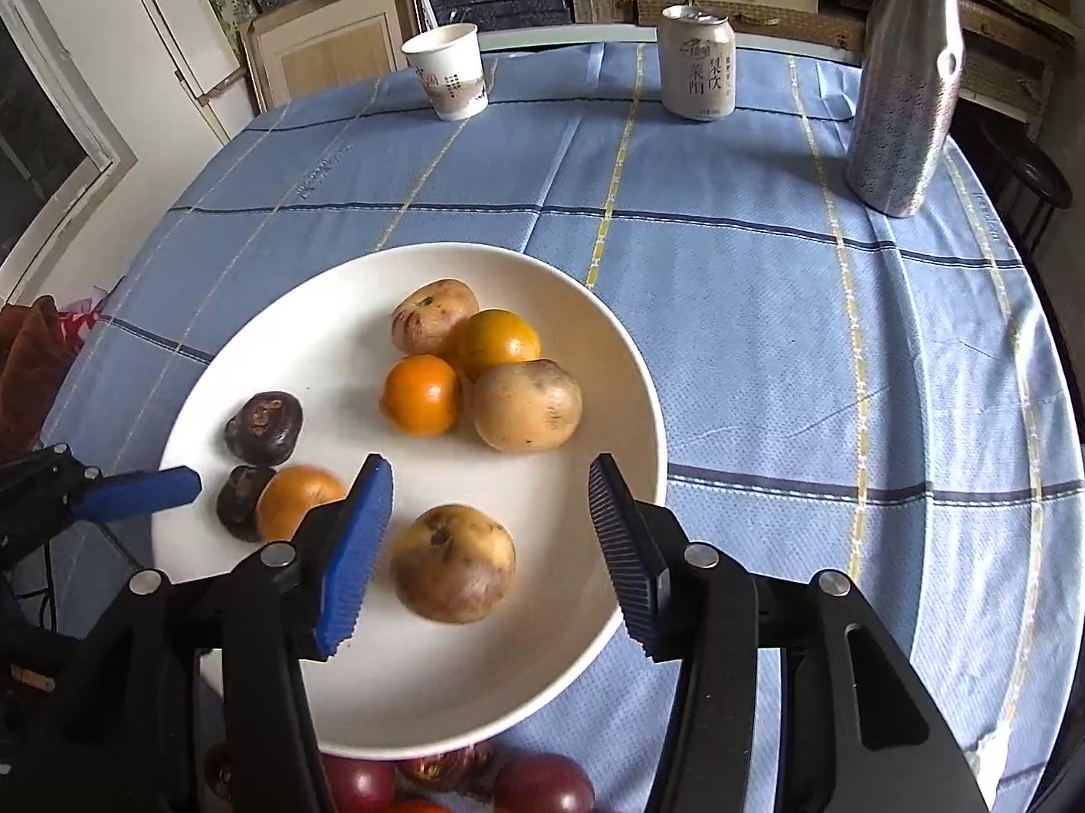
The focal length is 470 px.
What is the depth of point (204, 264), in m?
0.392
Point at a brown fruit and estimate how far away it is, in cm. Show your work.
Pixel: (526, 406)
Edges: (470, 405), (581, 405)
Size in pixels = 581 − 470 = 111 px
Actual size ≈ 4.5 cm
Distance = focal length × actual size ÷ size in pixels = 470 × 4.5 ÷ 111 = 19.1 cm
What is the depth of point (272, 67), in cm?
119.2
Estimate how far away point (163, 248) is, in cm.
43.2
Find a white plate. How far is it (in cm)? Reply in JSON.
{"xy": [414, 686], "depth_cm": 14.5}
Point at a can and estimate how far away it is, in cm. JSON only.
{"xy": [696, 43], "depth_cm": 27.6}
